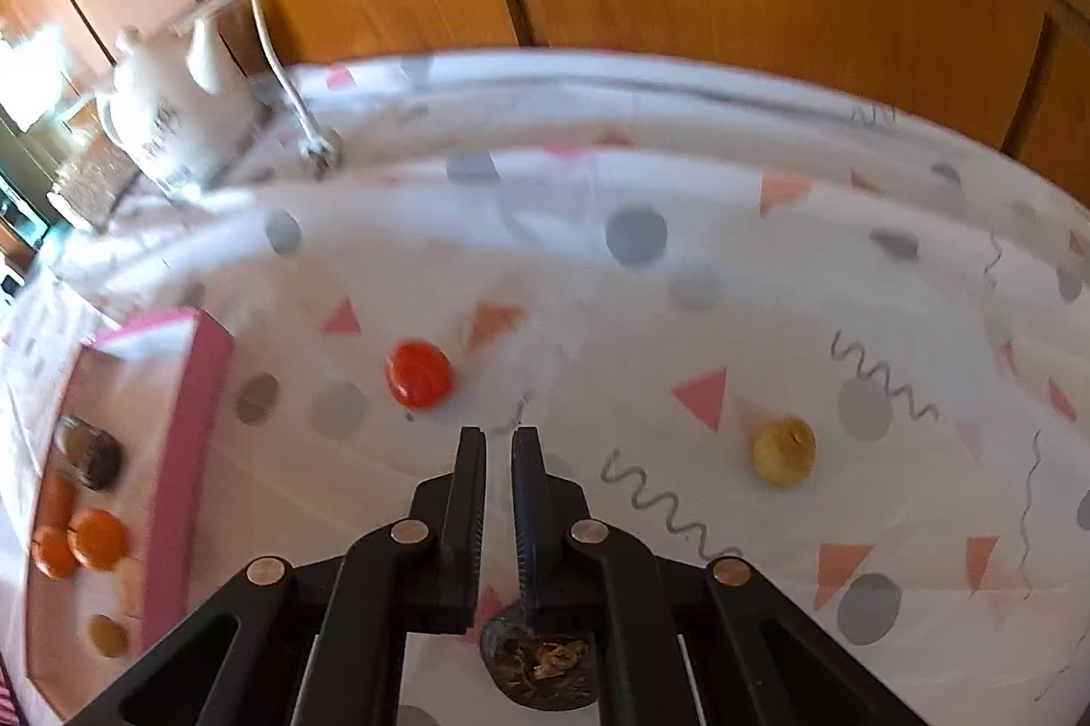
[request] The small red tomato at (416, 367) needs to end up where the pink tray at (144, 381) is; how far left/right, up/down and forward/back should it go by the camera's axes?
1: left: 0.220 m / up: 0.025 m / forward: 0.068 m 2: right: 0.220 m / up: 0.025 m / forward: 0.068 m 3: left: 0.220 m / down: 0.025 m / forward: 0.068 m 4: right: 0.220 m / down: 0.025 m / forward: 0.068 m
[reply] 3
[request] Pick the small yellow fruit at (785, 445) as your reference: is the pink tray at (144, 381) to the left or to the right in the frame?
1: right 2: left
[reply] 2
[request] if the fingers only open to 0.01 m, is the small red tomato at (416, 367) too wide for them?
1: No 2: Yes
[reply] 2
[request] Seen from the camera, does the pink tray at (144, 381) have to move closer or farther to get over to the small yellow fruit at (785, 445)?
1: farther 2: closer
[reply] 2
